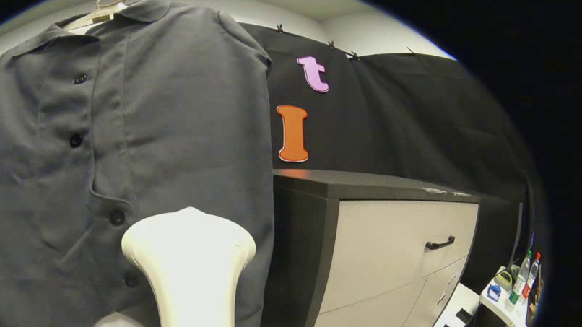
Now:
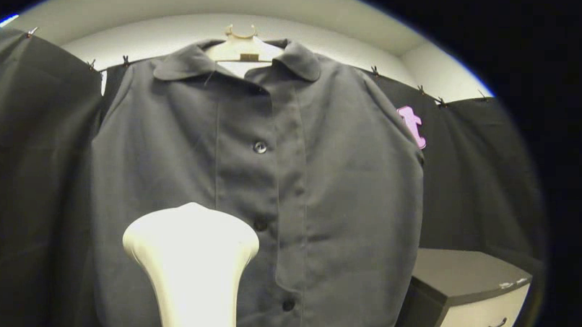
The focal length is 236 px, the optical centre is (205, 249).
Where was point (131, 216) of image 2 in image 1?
out of view
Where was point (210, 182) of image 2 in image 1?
[33, 119]
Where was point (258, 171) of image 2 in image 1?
[73, 97]
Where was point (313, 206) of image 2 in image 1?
[131, 114]
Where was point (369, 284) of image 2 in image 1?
[217, 186]
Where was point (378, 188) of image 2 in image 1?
[211, 88]
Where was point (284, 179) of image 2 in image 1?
[99, 97]
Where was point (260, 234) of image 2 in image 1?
[76, 154]
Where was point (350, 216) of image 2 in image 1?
[176, 117]
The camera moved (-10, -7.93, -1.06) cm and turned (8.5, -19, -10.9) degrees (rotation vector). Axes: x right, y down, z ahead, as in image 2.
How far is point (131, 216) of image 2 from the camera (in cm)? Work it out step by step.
In image 1: out of view, so can't triangulate
Estimated depth ≈ 26.5 cm
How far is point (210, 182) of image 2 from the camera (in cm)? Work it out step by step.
In image 1: (33, 119)
Lens distortion: too large to triangulate
Estimated depth ≈ 26.1 cm
